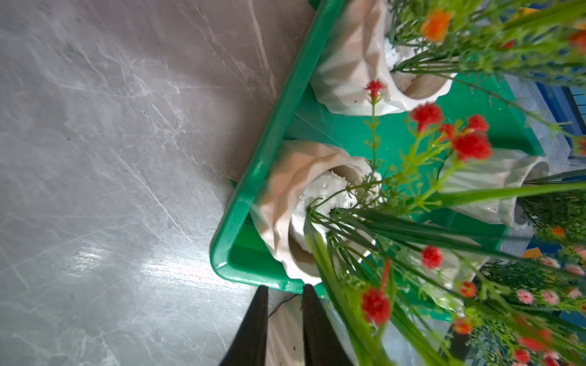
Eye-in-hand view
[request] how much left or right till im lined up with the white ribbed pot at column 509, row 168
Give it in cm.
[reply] 25.6 cm to the right
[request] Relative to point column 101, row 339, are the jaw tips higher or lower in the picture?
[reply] higher
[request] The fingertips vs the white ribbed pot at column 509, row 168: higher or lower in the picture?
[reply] lower
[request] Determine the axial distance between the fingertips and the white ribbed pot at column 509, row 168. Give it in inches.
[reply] 6.0 in
